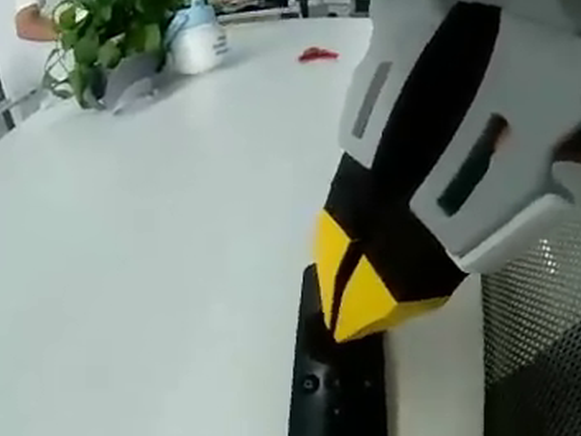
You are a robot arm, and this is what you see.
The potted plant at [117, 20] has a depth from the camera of 492 millimetres.
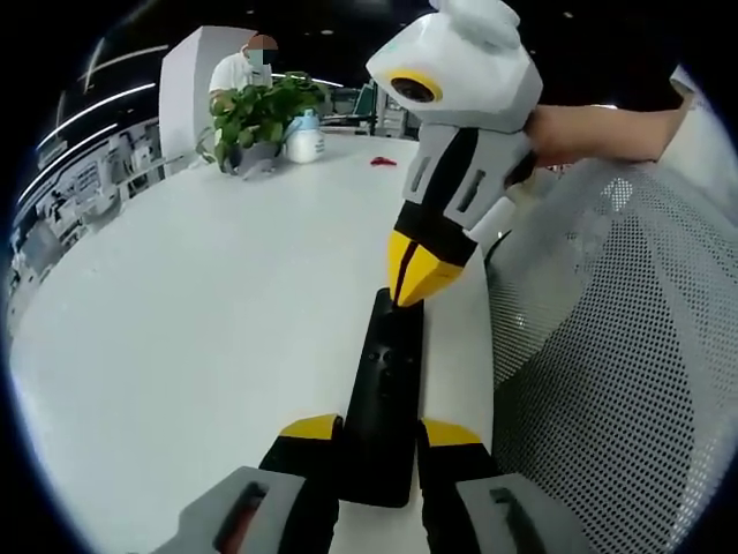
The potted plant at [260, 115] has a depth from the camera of 426 millimetres.
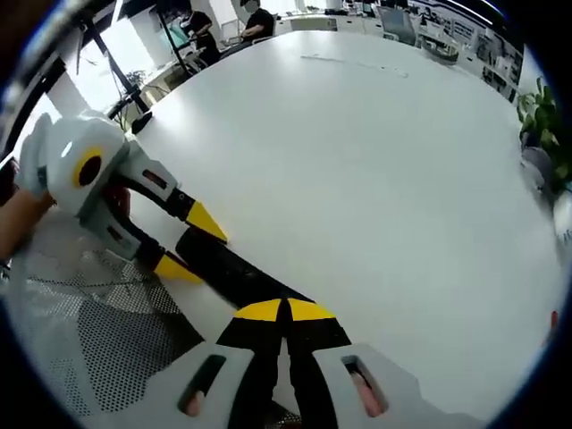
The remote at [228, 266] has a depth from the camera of 160 millimetres.
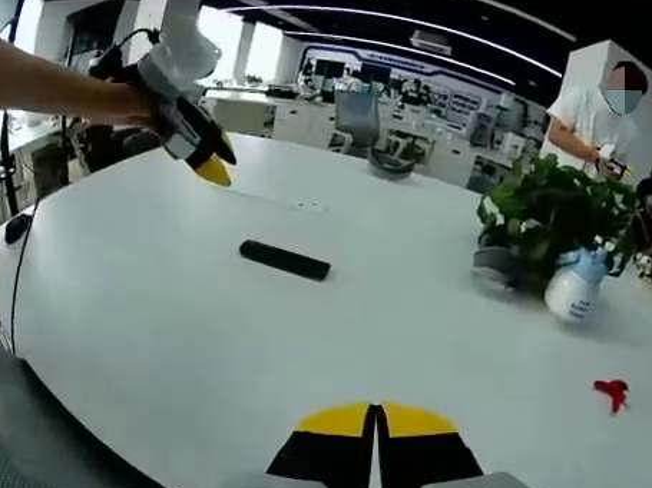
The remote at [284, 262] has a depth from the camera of 475 millimetres.
